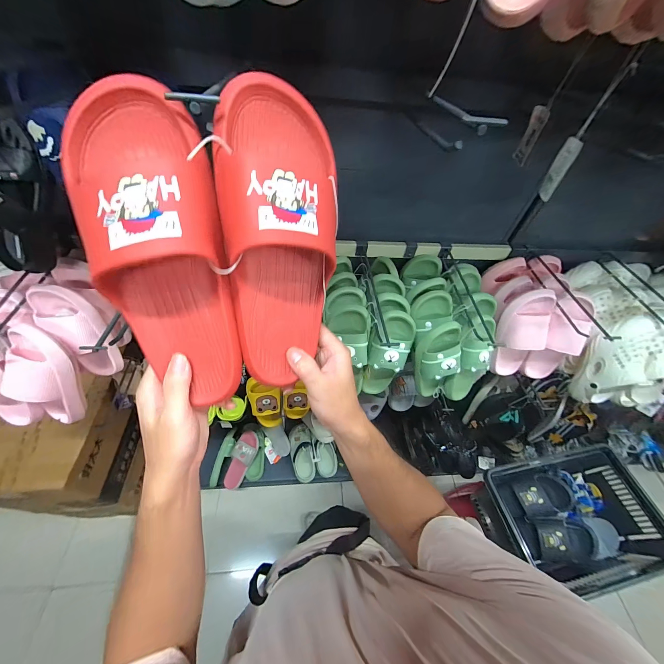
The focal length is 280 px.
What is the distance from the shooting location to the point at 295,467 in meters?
1.41

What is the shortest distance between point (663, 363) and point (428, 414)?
2.767 feet

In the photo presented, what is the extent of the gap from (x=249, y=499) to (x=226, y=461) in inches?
13.99

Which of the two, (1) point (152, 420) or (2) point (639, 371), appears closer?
(1) point (152, 420)

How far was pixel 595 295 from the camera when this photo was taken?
30.77 inches

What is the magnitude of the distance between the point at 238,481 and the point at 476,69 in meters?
1.68

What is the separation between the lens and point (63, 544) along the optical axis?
129.1 centimetres

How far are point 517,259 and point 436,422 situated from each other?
93.8cm

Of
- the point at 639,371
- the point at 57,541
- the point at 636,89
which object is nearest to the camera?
the point at 636,89

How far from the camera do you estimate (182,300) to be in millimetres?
261

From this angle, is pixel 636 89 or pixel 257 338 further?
pixel 636 89

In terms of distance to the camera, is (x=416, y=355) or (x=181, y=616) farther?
(x=416, y=355)

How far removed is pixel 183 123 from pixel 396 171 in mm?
734

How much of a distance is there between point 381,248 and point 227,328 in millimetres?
626

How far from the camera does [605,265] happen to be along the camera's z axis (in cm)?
88.6

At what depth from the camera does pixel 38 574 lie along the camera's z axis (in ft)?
4.06

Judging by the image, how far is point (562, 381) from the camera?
3.441ft

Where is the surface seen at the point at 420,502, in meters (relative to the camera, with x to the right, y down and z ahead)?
(0.121, 0.233, 0.386)

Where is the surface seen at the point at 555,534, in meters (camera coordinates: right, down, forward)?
(0.723, 0.655, 0.917)

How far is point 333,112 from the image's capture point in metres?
0.78

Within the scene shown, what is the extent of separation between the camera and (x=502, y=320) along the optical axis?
77.7 centimetres

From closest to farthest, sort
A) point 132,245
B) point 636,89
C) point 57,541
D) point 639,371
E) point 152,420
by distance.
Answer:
point 132,245 < point 152,420 < point 636,89 < point 639,371 < point 57,541

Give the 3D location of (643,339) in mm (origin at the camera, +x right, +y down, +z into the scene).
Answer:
(816, 19, 742)
